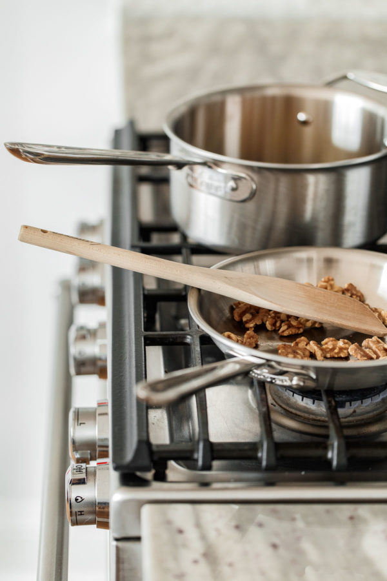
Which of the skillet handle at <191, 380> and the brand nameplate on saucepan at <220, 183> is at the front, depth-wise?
the skillet handle
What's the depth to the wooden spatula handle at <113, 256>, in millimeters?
814 millimeters
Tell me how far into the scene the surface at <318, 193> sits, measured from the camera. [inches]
36.5 inches
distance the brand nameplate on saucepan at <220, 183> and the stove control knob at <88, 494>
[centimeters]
32.3 centimeters
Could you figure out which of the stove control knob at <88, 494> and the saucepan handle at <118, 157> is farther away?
the saucepan handle
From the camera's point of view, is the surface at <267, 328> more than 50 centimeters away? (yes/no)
yes
